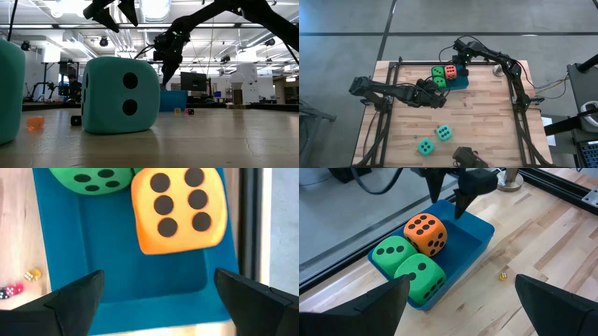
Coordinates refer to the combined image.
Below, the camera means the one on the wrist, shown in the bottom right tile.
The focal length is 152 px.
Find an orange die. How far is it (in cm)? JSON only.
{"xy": [426, 234], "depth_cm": 33.7}
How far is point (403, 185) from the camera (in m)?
2.104
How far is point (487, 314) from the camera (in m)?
0.317
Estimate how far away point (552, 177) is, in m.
0.534
